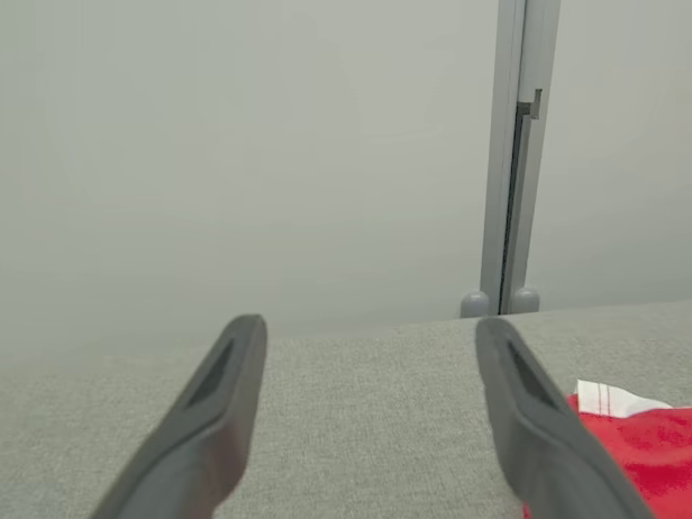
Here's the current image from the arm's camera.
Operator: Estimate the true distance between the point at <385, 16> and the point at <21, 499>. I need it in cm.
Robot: 54.2
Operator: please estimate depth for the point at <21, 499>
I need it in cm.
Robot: 29.0
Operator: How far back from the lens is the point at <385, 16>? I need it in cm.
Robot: 60.5
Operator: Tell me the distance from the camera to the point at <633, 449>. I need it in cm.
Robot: 26.2
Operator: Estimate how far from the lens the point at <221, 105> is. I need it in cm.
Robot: 63.3
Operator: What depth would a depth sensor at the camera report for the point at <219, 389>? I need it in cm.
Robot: 8.2
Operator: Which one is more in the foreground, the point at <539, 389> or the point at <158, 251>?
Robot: point at <539, 389>
